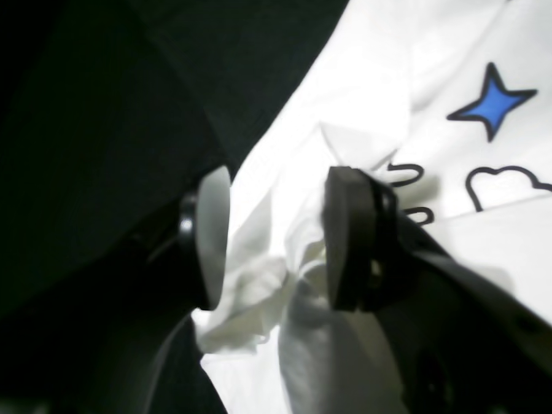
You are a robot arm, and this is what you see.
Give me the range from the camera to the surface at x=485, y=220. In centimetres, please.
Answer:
approx. 15.7 cm
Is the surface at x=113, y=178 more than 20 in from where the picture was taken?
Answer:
no
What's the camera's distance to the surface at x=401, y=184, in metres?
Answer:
approx. 0.163 m
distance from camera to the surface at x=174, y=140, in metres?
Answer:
approx. 0.275 m
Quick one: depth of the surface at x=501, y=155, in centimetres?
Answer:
approx. 14.9 cm
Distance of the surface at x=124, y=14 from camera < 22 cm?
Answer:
no
